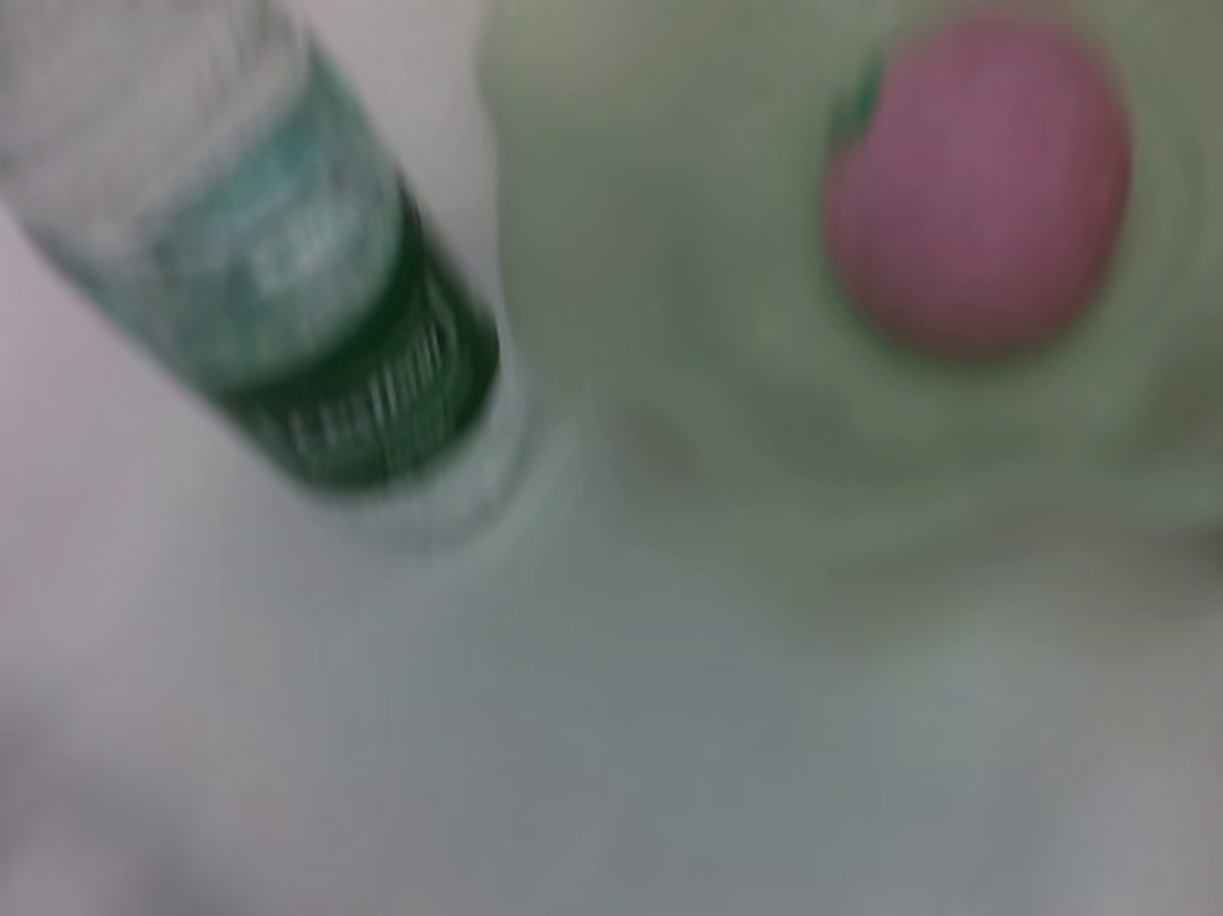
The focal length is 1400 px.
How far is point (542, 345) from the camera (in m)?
0.34
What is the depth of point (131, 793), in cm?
32.0
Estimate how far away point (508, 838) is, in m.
0.30
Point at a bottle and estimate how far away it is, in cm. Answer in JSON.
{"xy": [198, 173], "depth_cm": 22.1}
